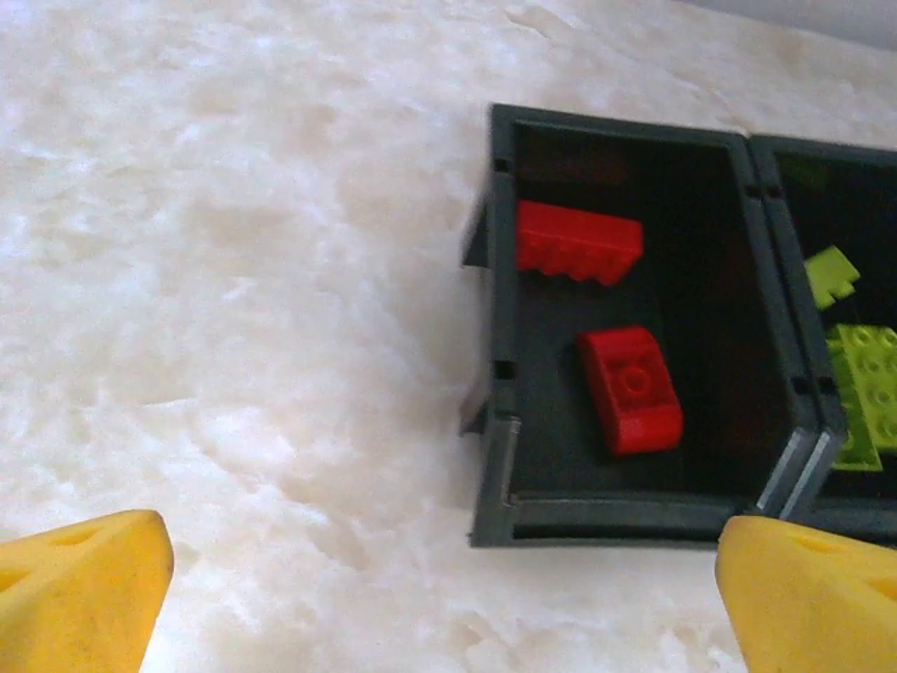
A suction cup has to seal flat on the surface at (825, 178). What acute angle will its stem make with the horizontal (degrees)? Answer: 2 deg.
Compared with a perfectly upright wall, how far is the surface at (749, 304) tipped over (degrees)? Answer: 0 deg.
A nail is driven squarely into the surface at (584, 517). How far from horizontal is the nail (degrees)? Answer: 39 deg.
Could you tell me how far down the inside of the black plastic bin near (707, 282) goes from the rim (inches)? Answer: 3.0 inches.
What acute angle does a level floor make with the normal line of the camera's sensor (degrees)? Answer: 65 deg.
